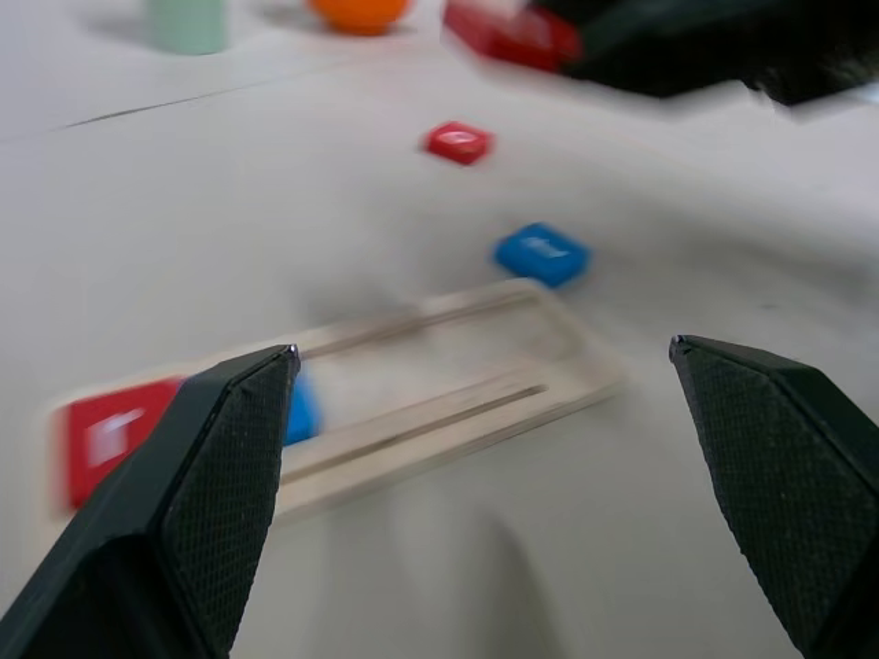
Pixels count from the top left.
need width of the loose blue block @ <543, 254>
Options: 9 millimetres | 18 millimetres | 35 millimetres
35 millimetres
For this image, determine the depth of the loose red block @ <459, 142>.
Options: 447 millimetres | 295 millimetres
295 millimetres
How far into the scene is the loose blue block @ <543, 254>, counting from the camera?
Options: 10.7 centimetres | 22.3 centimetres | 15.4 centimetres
22.3 centimetres
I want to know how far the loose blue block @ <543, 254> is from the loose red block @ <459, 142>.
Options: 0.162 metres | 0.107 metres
0.107 metres
